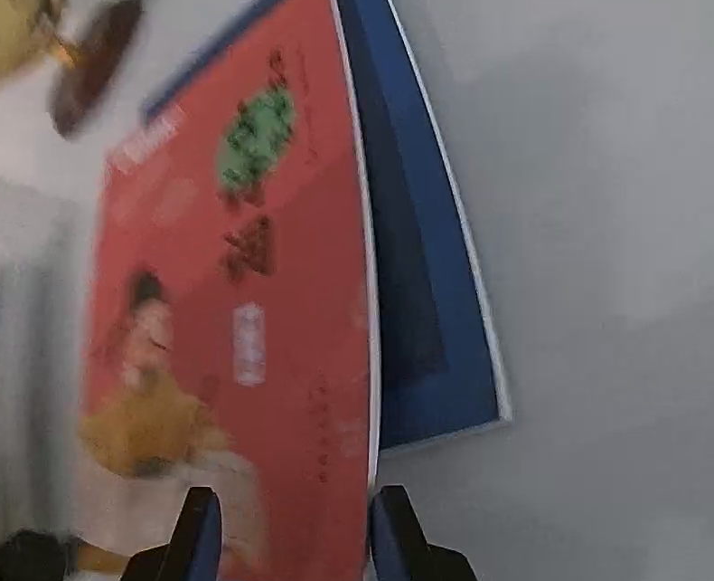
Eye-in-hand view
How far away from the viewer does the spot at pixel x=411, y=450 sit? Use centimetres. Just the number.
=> 13.4
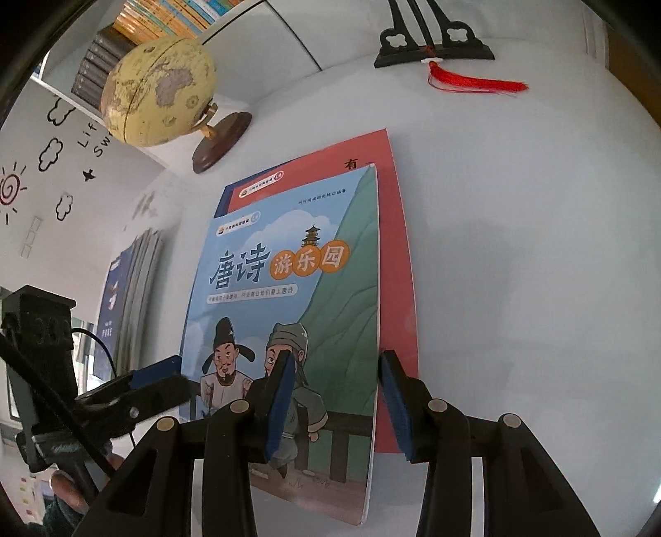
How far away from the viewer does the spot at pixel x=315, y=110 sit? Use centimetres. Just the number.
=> 24.8
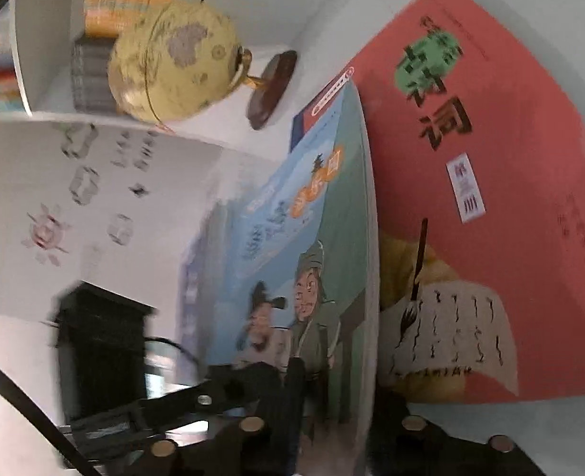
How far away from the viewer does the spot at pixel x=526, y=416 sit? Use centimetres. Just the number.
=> 5.3
